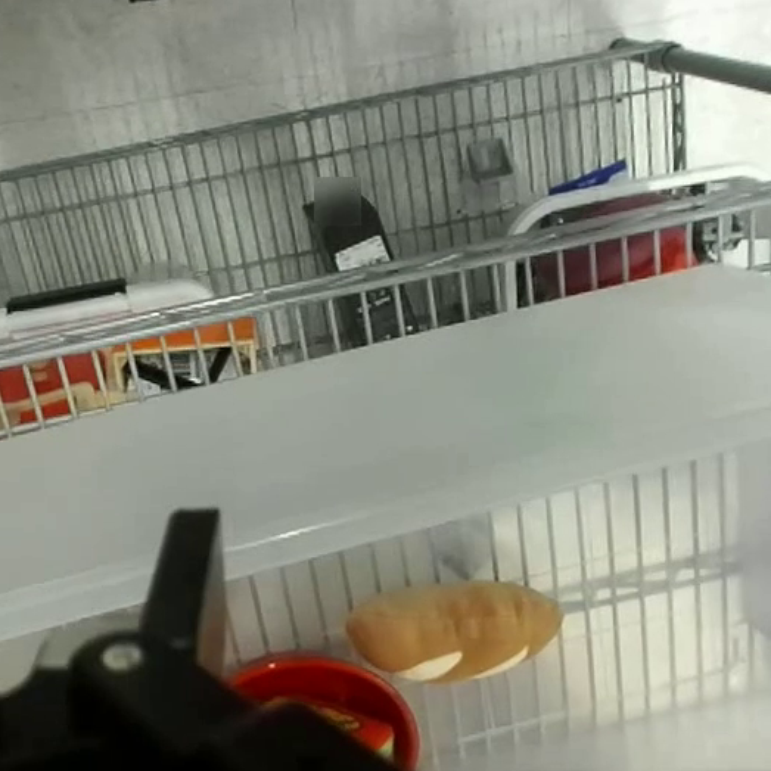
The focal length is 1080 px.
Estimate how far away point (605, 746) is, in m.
0.813
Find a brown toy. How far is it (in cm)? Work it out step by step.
Position in the image: (453, 628)
Endpoints: (350, 642), (561, 621)
Size in pixels = √((561 - 350)² + (642 - 621)²) = 212 px
True size ≈ 13.9 cm
Distance from the camera = focal length × true size / size in pixels = 1080 × 13.9 / 212 = 70.8 cm
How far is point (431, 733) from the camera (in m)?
0.787
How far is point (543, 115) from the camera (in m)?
1.334
